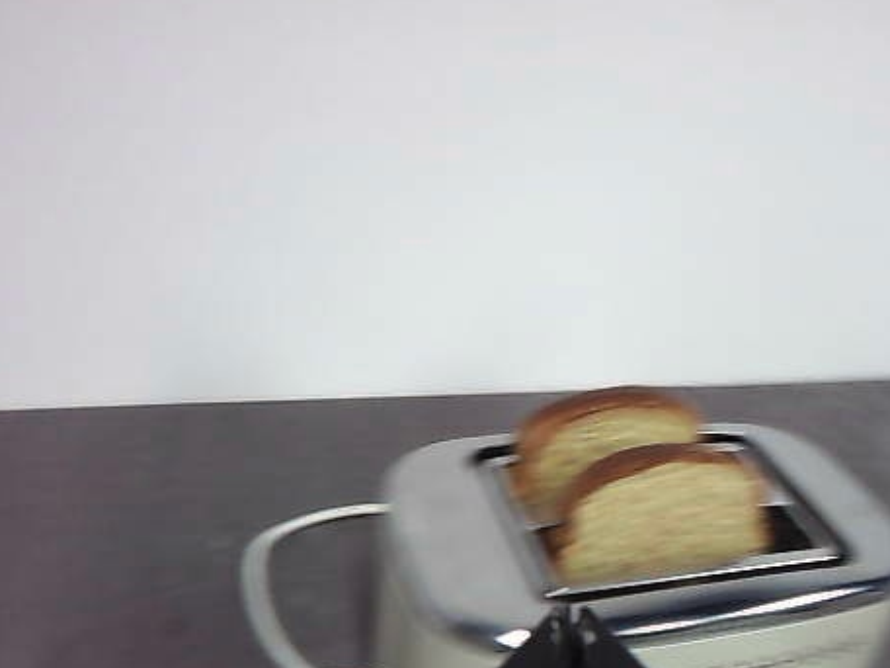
> Give me the width of the bread located at (654, 510), please.
A. 1.2 inches B. 2.3 inches
B
> Quick question, how long is the bread located at (654, 510)?
A. 6.3 inches B. 3.7 inches
B
> Taking depth into account, what's the distance between the bread located at (654, 510) and the toaster located at (766, 641)?
A. 1.8 inches B. 3.0 inches
B
